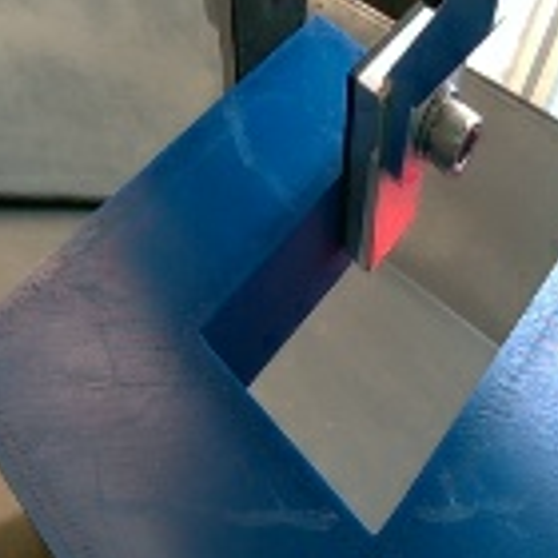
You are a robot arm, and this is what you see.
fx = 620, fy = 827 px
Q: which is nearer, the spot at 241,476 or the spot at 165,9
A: The spot at 241,476
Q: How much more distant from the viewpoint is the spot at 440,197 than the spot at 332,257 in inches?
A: About 16.2in
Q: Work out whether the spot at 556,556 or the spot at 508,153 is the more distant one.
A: The spot at 508,153
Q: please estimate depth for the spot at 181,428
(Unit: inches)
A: About 3.9in
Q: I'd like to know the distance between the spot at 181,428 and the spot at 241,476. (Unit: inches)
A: About 0.5in
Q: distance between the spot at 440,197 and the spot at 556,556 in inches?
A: About 18.7in
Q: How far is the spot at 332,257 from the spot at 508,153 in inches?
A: About 17.0in
